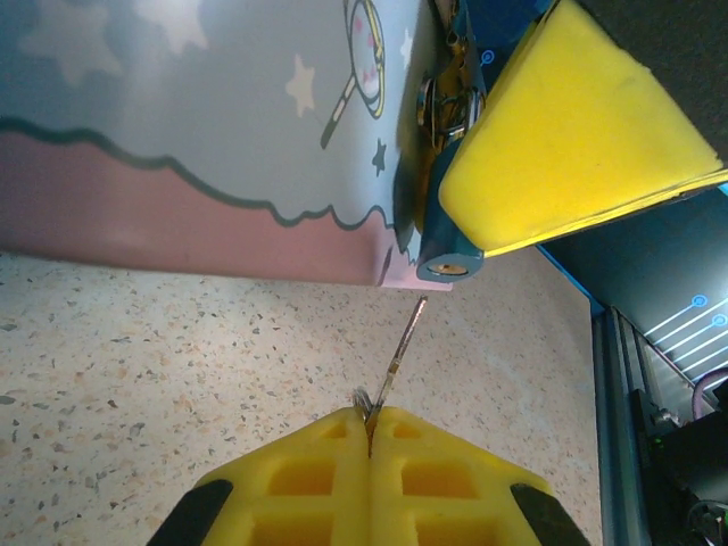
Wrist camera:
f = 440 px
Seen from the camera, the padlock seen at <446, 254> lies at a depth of 8 centimeters.
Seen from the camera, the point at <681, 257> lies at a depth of 59 centimeters.
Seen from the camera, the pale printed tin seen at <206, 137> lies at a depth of 4 centimeters.
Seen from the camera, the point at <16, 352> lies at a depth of 14 centimeters.
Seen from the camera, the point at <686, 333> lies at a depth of 62 centimeters.
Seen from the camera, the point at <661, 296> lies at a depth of 62 centimeters.
